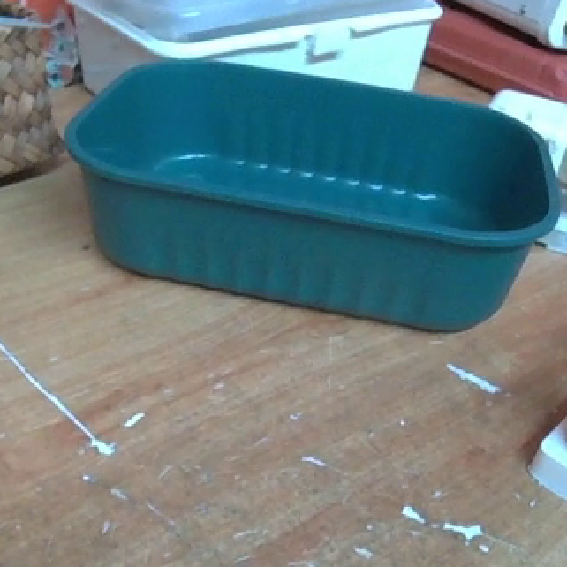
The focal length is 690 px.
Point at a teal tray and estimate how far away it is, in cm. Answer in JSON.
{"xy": [285, 219], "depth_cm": 30.9}
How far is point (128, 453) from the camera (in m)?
0.28
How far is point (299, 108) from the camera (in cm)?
42.7
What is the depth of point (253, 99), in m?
0.43
